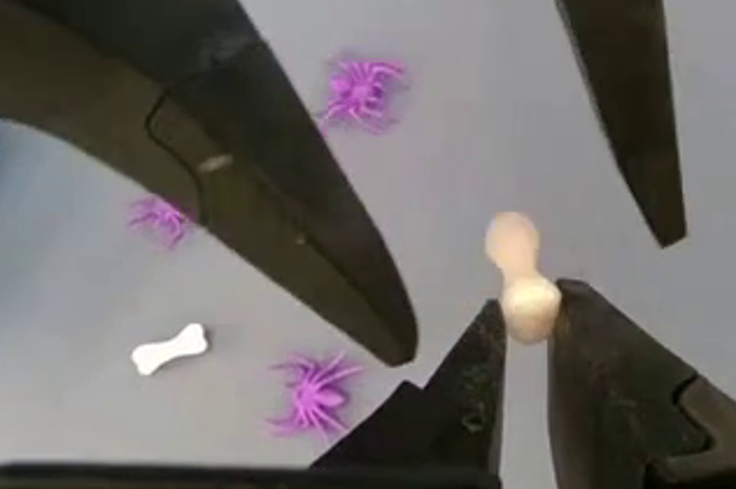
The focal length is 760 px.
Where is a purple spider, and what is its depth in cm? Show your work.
Position in the image: (317, 392)
Opposite edges: (314, 429), (317, 361)
Size in pixels = √((317 - 314)² + (429 - 361)²) = 68 px
True size ≈ 2.0 cm
Depth = focal length · true size / size in pixels = 760 · 2.0 / 68 = 22.4 cm
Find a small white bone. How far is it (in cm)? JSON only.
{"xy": [152, 355], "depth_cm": 24.8}
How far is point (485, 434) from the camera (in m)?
0.065
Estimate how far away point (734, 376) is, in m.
0.196
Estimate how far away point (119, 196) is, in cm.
27.2
